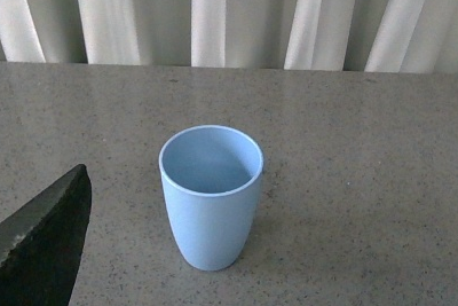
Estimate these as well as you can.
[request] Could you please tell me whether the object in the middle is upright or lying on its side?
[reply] Upright
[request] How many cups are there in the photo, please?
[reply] Just one
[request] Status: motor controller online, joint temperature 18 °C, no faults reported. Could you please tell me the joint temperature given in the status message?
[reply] The joint temperature is 18 °C.
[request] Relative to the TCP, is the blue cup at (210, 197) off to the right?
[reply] no
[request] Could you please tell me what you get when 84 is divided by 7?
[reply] 12
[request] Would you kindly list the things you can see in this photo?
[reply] I can see a light-blue cup on a speckled grey-brown surface, a pale pleated curtain behind it, and a dark gripper part at the left edge.
